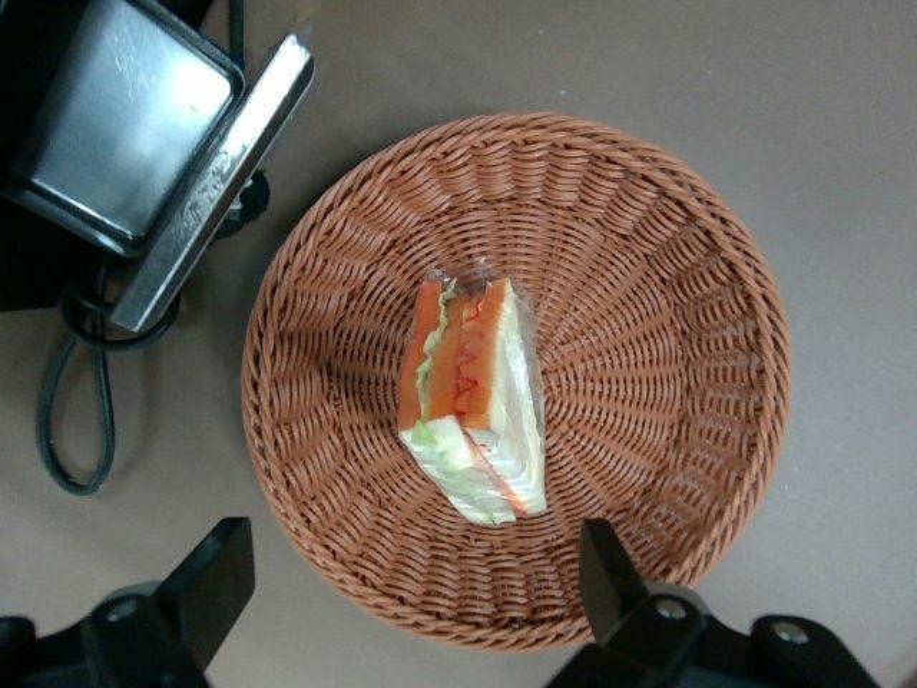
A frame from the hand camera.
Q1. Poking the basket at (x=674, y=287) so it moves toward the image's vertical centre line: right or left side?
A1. right

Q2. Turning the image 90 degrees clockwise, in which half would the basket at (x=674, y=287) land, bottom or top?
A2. bottom

